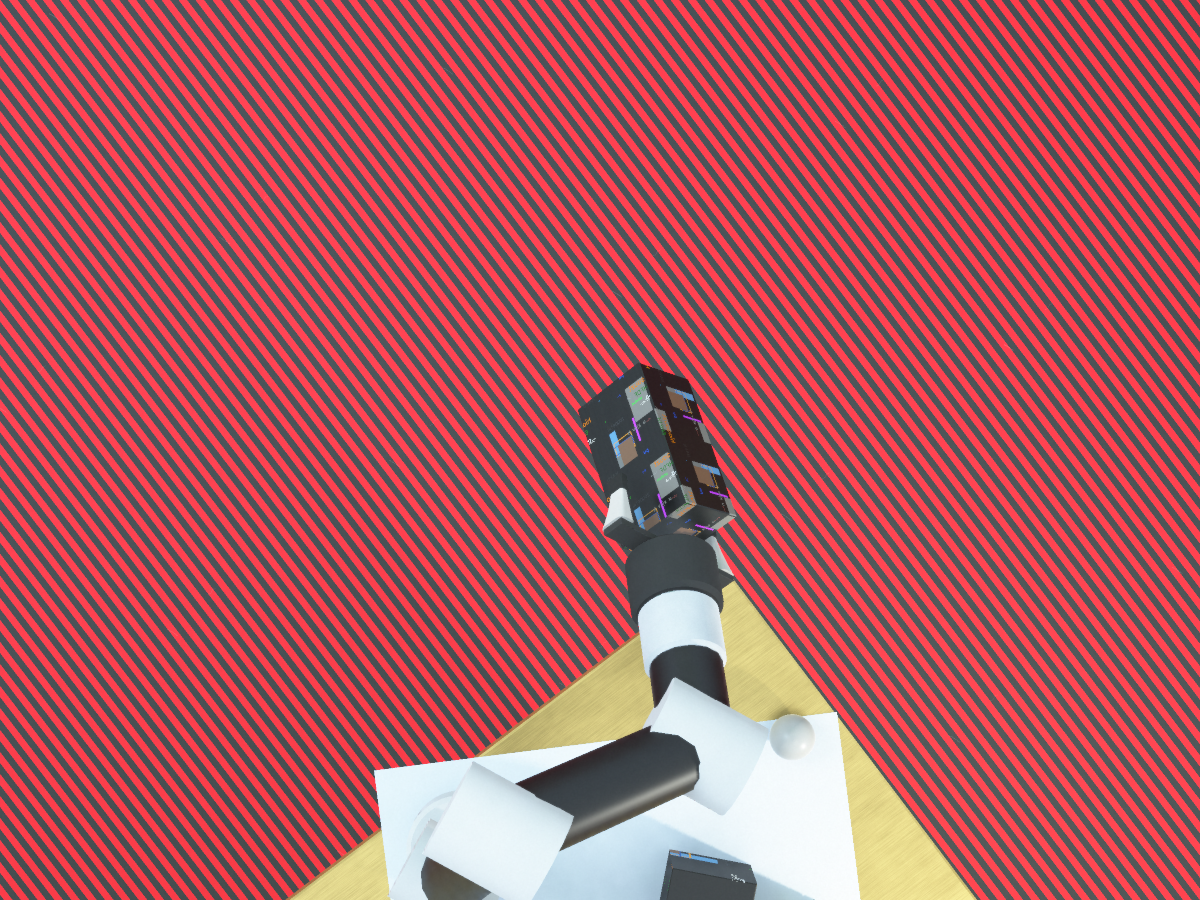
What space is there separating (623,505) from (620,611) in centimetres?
101.0

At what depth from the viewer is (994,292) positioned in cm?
264.9

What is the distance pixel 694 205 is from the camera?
8.682ft

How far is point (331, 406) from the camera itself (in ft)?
8.696

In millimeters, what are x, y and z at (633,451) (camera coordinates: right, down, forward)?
(26, 1, 1720)

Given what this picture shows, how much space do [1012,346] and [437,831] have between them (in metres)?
1.415

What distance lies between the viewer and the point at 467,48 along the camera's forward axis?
104.05 inches

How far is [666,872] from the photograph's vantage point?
74.21 inches

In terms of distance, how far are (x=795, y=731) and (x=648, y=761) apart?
37.7 cm

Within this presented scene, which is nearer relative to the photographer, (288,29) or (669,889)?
(669,889)

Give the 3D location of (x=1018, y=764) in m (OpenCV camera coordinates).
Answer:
(0.510, 0.383, 2.659)

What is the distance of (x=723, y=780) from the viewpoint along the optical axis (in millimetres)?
1536

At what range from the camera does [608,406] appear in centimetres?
174.9

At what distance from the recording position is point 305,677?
265.6 centimetres

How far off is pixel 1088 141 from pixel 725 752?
4.438 ft

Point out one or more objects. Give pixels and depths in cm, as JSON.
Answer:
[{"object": "ball", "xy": [792, 737], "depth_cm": 186.3}]

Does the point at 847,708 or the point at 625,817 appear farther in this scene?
the point at 847,708

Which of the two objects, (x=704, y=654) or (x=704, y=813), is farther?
(x=704, y=813)
